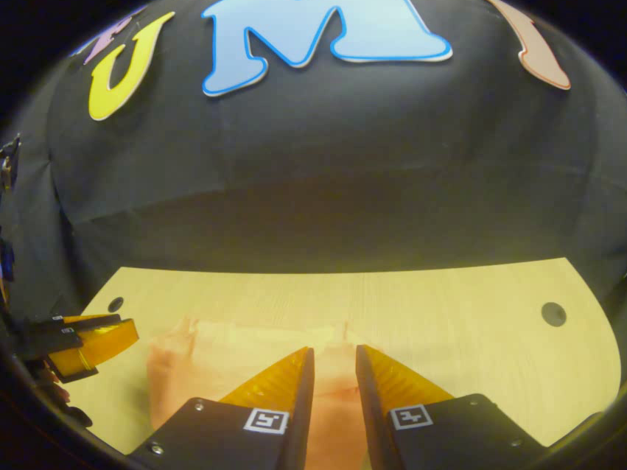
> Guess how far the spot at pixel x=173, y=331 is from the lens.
308 millimetres.
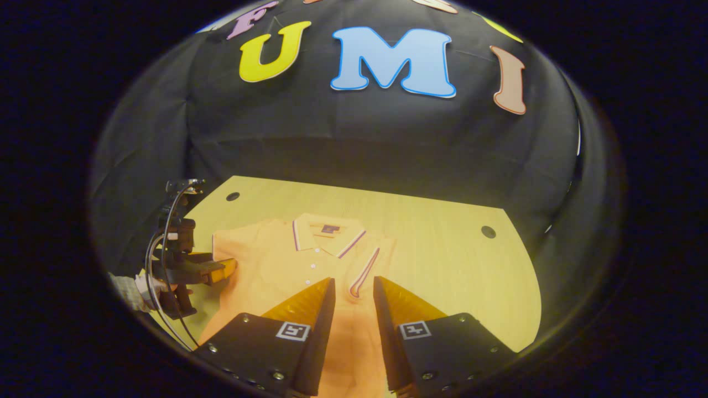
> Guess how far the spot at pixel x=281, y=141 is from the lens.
542 millimetres.
